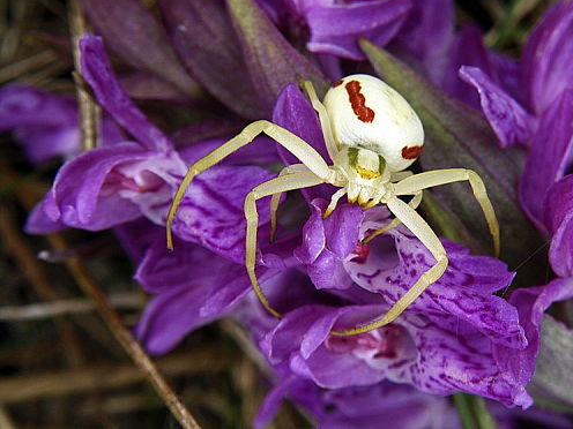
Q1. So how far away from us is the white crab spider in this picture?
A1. Around 9.6 centimeters.

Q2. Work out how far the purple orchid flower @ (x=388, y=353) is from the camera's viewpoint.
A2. Around 10.2 centimeters.

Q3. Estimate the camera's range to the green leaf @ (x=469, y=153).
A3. Around 10.2 centimeters.

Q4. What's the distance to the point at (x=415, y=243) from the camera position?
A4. Around 9.4 centimeters.

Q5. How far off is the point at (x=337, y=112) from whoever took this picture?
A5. Around 9.7 centimeters.

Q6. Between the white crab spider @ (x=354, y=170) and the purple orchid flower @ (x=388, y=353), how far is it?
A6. Around 1.6 centimeters.

